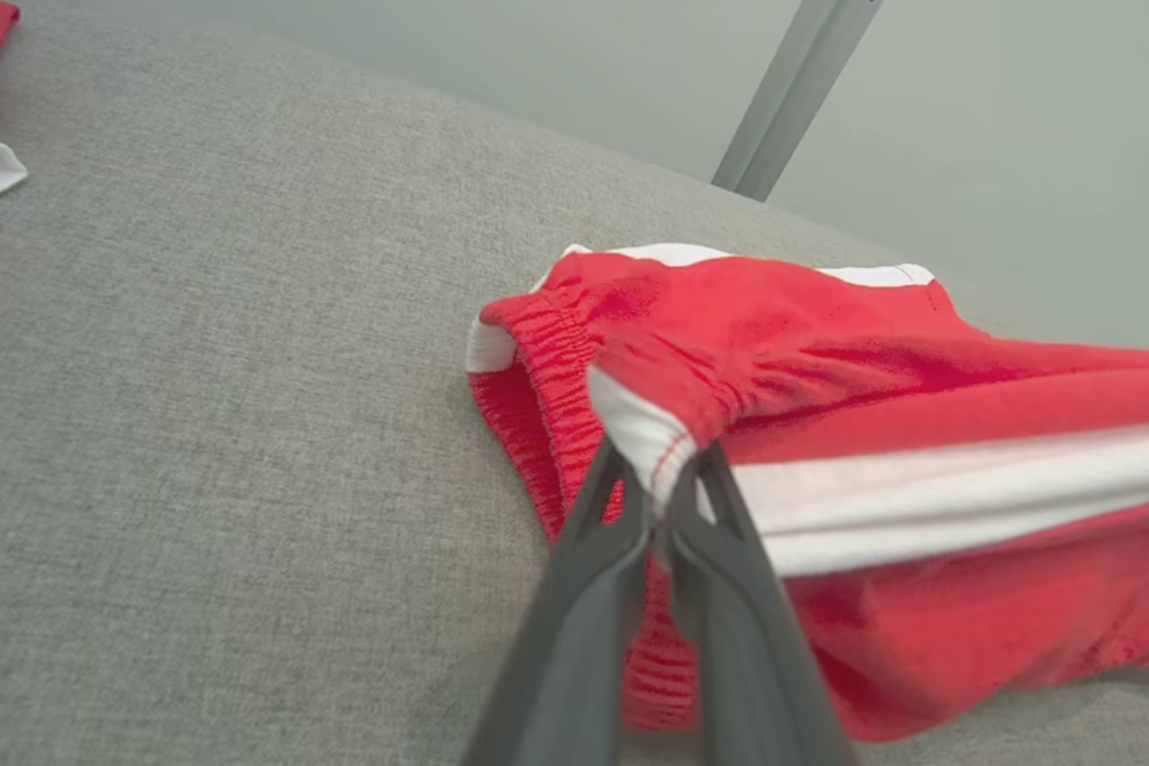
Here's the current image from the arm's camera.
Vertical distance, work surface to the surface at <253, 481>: 0.0 centimetres
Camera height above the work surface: 15.7 centimetres
